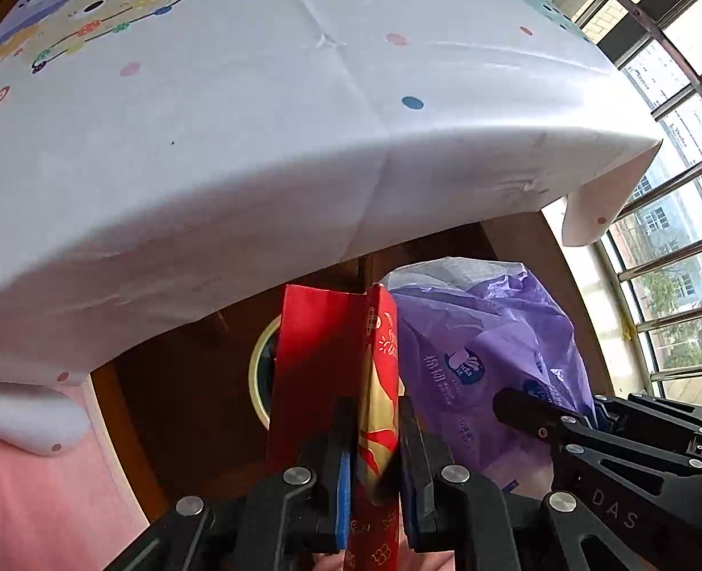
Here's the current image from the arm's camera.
### From the viewpoint of this shot, is pixel (90, 206) under 20 cm away?
a: No
b: Yes
b

### What depth would a depth sensor at the camera report for pixel (277, 491)?
a: 1.1 cm
b: 2.0 cm
c: 3.7 cm
d: 6.8 cm
d

### Measure the straight-line distance from pixel (418, 48) to pixel (222, 492).
a: 40.6 cm
b: 9.1 cm
c: 85.8 cm
d: 19.2 cm
c

### Pixel (254, 425) closer than pixel (418, 48)?
a: No
b: Yes
a

### What is the distance between the camera and pixel (546, 217)?
a: 91.4 cm
b: 42.0 cm
c: 134.9 cm
d: 62.0 cm
d

### What distance is pixel (222, 492) from the camera at?
a: 35.8 cm
b: 66.6 cm
b

### Camera distance of pixel (198, 492)?
a: 65.4 cm
b: 6.8 cm
c: 30.8 cm
d: 14.5 cm
a

